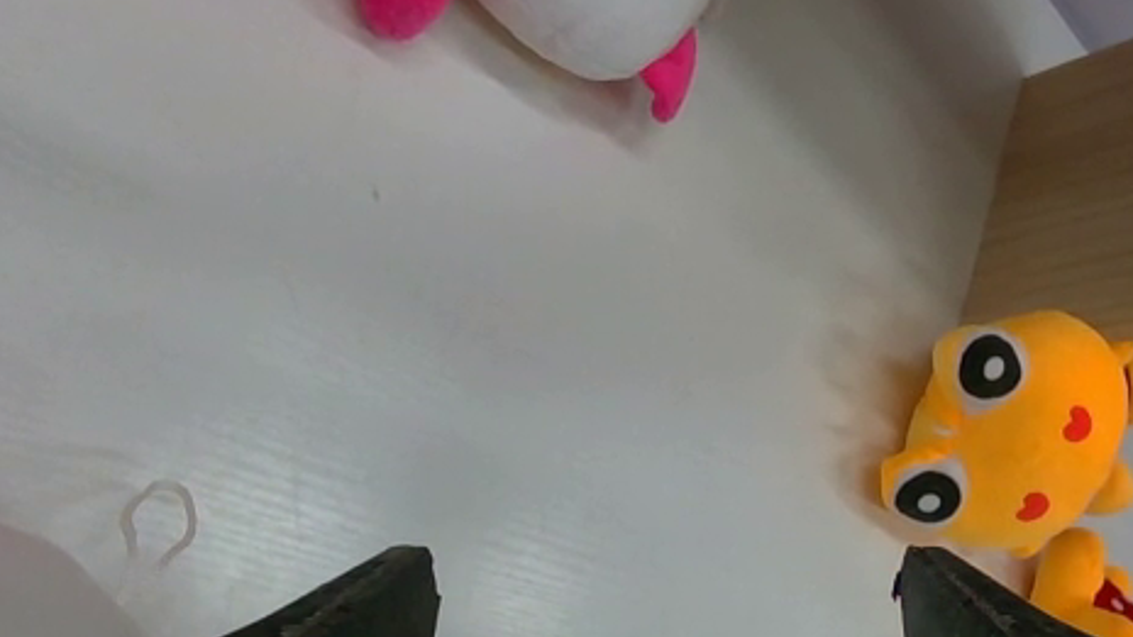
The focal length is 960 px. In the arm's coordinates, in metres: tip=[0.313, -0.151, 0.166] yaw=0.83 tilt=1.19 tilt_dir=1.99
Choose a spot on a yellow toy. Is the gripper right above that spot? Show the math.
Yellow toy: pixel (1026, 411)
Going straight down, the gripper lands at: (286, 577)
Error right in the image ≈ 0.276 m
Error up in the image ≈ 0.070 m
Image right, in the arm's axes = (cos(yaw), sin(yaw)) = (cos(0.83), sin(0.83)) = (0.675, 0.738)
Image up, in the arm's axes = (-sin(yaw), cos(yaw)) = (-0.738, 0.675)
Move = error right × image right + error up × image up = 0.276 × (0.675, 0.738) + 0.070 × (-0.738, 0.675) = (0.135, 0.251) m
Target = tip + move = (0.313, -0.151) + (0.135, 0.251) = (0.448, 0.100) m
Length of the move = √(0.135² + 0.251²) = 0.285 m
Lined up (within 0.02 m)? 0.285 ≥ 0.02, so no
